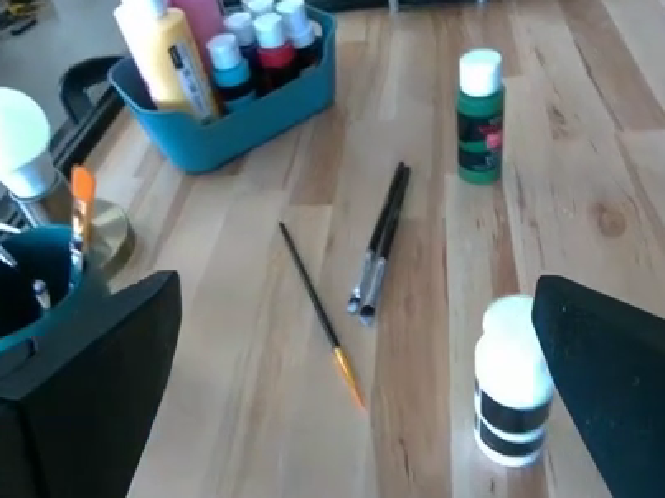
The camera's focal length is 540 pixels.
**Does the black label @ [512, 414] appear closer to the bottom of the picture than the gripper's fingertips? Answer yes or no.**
yes

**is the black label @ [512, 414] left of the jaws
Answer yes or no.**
no

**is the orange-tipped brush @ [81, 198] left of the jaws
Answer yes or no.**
yes

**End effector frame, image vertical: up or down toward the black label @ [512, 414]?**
down

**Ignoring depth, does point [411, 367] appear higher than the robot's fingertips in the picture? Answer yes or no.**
no

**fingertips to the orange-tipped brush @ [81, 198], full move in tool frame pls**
11.6 cm left, 2.1 cm down and 13.5 cm forward

